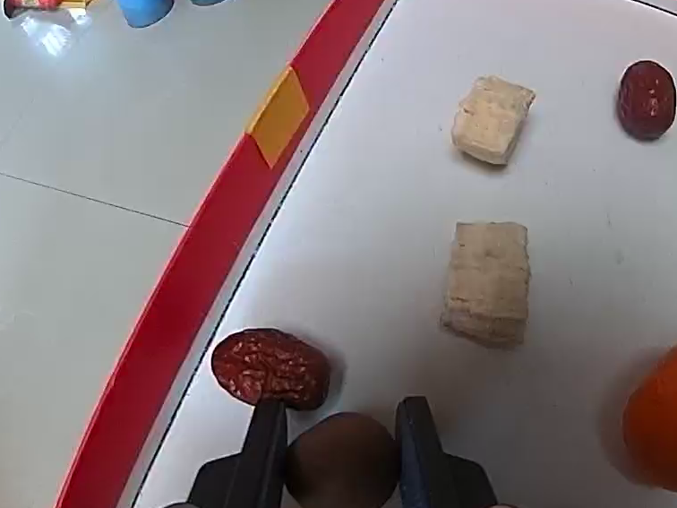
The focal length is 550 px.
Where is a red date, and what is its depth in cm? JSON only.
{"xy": [270, 365], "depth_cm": 12.6}
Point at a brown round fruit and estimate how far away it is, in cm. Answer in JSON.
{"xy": [343, 467], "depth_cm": 10.4}
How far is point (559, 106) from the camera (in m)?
0.16
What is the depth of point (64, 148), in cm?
127.3
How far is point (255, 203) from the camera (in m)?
0.15
